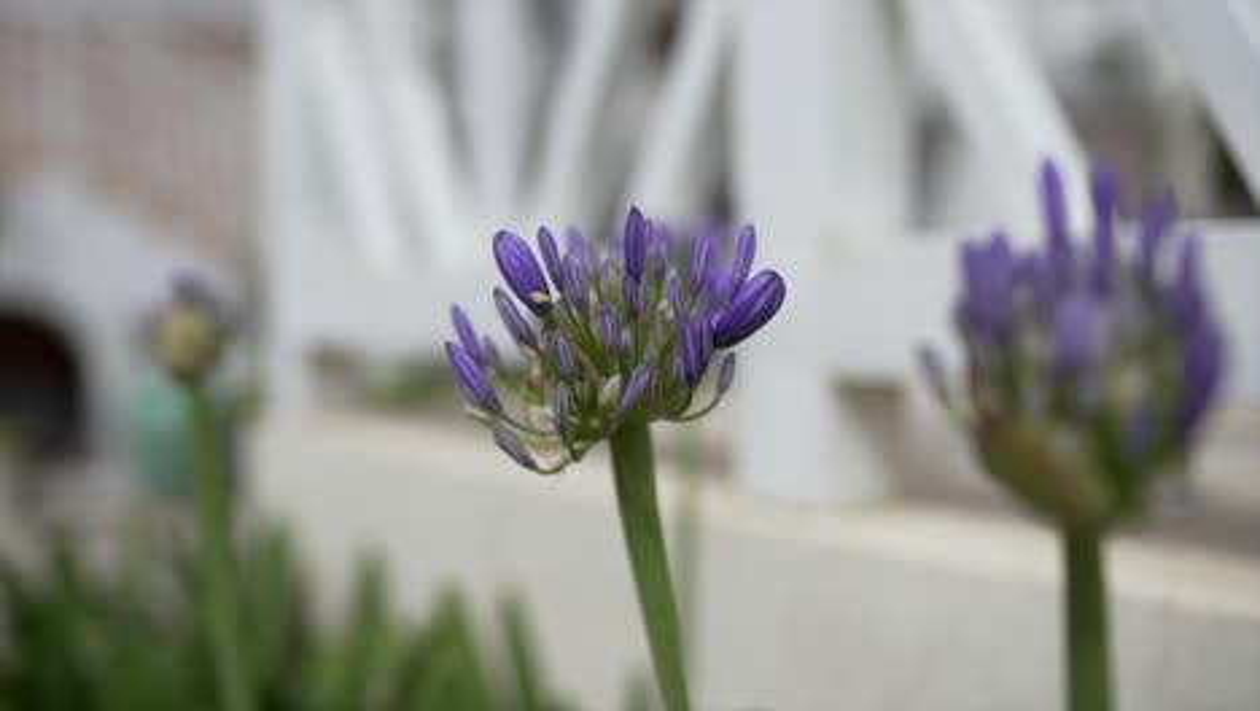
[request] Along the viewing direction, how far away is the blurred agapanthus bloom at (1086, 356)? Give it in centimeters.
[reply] 39.8 cm
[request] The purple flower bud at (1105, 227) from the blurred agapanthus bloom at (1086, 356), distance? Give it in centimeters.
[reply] 3.5 cm
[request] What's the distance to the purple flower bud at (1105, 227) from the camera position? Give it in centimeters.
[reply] 41.3 cm
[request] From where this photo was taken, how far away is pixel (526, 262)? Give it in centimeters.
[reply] 39.5 cm
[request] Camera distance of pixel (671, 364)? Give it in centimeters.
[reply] 40.0 cm
